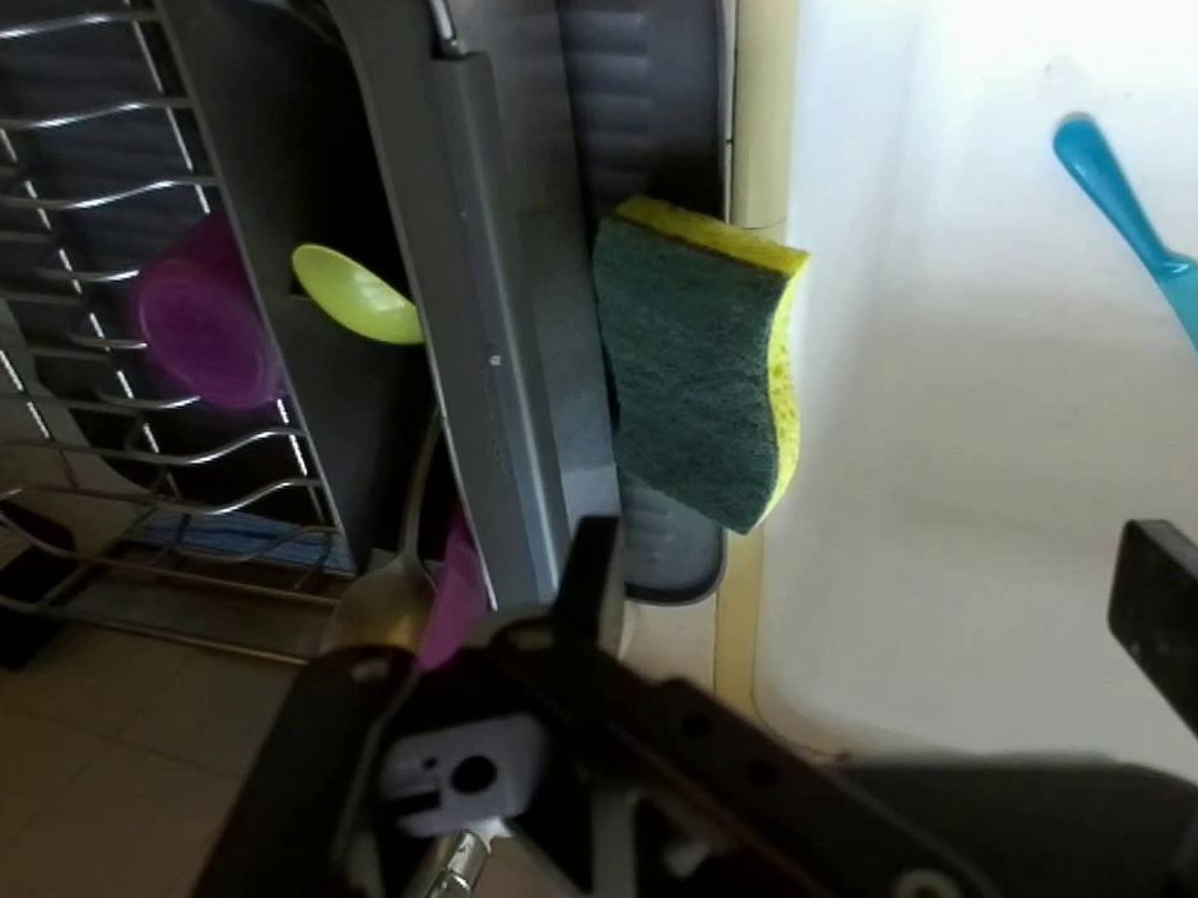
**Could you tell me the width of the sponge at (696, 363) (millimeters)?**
71

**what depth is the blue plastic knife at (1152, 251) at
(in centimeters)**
49.1

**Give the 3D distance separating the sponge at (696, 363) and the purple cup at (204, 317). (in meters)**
0.158

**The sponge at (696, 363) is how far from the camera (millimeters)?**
319

